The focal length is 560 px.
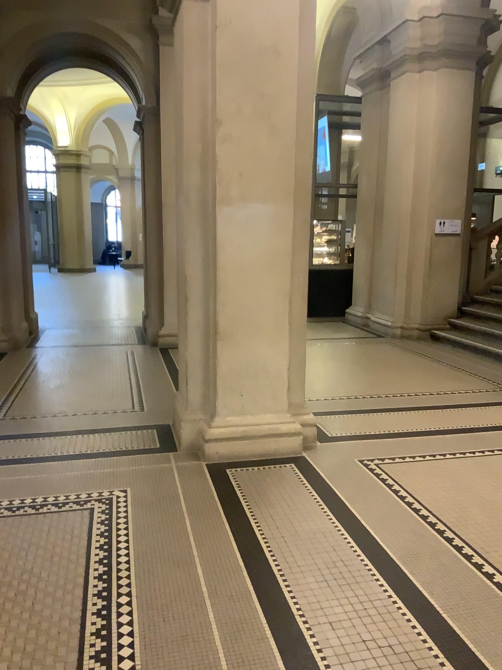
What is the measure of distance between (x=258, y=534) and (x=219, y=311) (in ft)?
4.88

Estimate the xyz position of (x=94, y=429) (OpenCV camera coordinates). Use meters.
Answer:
(-1.21, 0.79, 4.34)

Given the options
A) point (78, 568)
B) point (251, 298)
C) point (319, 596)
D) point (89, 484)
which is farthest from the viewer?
point (251, 298)

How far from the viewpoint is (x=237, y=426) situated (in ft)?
12.8

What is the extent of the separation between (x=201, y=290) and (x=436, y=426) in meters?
2.23

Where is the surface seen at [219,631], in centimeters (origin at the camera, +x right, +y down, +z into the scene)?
(-12, 117, 216)

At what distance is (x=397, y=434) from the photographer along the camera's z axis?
4344 millimetres

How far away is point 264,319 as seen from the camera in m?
3.84

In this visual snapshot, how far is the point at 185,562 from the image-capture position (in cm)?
261

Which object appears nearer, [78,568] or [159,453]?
[78,568]

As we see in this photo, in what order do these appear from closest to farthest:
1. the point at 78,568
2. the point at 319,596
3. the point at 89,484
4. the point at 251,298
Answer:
the point at 319,596, the point at 78,568, the point at 89,484, the point at 251,298

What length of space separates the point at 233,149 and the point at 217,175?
0.19 meters

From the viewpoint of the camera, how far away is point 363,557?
266 cm

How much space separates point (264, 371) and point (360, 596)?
5.88 ft

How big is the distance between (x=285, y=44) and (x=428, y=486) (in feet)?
9.77

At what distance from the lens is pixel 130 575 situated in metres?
2.50

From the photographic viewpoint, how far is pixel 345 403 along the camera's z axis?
4910 mm

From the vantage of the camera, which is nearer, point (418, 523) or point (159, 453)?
point (418, 523)

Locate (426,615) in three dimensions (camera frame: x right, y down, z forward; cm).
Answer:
(71, 116, 226)

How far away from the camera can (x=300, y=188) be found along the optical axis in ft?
12.9

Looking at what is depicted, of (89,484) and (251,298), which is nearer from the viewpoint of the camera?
(89,484)

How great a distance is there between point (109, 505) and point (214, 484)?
65 cm

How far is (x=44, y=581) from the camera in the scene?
245 centimetres
